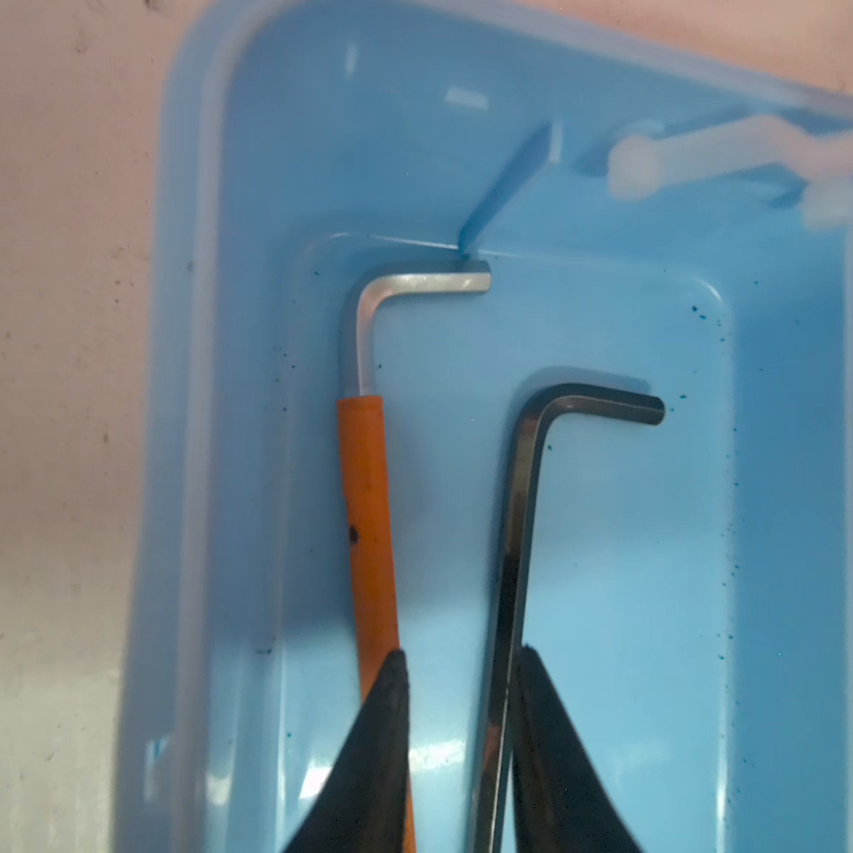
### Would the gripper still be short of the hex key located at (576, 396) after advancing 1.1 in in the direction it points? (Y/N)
Y

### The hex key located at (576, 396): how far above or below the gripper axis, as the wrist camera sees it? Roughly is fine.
1 in up

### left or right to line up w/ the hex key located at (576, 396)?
Right

